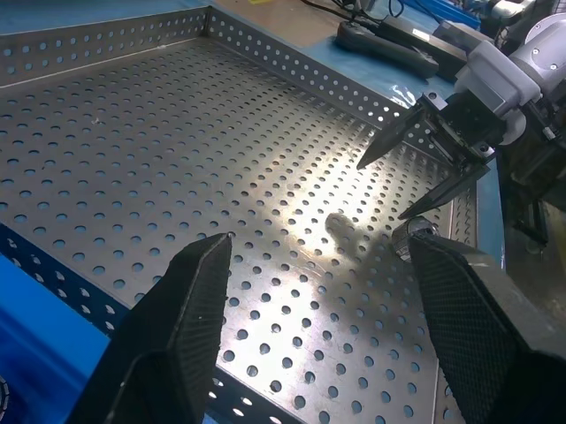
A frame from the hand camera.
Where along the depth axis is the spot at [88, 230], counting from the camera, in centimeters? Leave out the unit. 21.1
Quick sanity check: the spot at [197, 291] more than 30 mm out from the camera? Yes.
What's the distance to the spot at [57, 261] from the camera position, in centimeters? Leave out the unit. 16.3
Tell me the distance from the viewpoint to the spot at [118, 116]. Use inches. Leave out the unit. 11.6
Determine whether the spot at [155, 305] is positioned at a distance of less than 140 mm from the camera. Yes.
